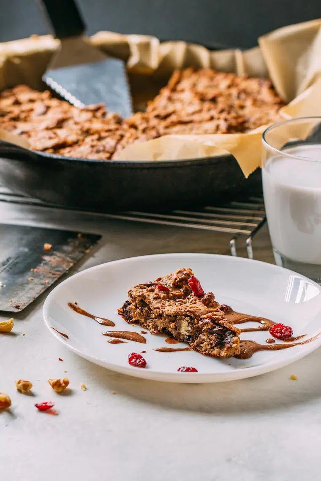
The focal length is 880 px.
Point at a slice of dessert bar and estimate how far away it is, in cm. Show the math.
Location: (183, 313)
Opposite edges: (131, 288), (238, 342)
Span in pixels = √((238 − 131)² + (342 − 288)²) = 120 px
Real span ≈ 8.8 cm
Distance = focal length × real span ÷ span in pixels = 880 × 8.8 ÷ 120 = 64.5 cm
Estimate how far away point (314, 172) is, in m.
0.689
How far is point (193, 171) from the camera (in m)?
0.771
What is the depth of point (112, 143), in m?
0.862
